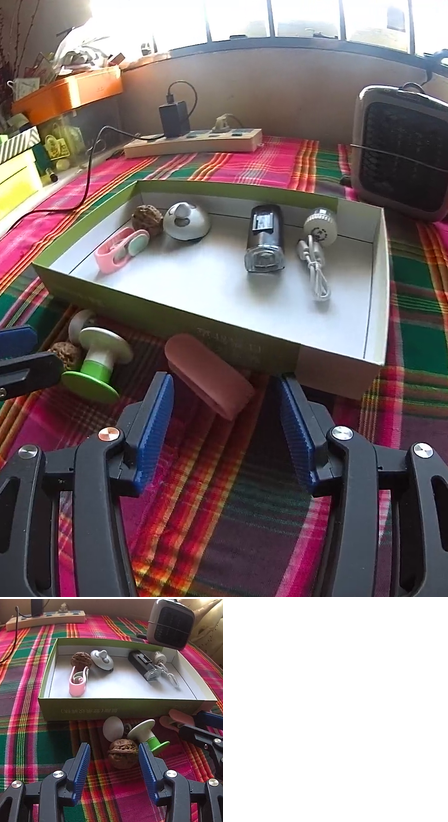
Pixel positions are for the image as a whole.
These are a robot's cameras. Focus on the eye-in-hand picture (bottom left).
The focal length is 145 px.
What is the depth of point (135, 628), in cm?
42.4
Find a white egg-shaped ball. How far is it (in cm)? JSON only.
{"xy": [113, 728], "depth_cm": 13.7}
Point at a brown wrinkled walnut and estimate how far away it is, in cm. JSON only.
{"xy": [123, 753], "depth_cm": 12.1}
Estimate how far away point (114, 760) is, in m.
0.121
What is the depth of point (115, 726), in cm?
13.7
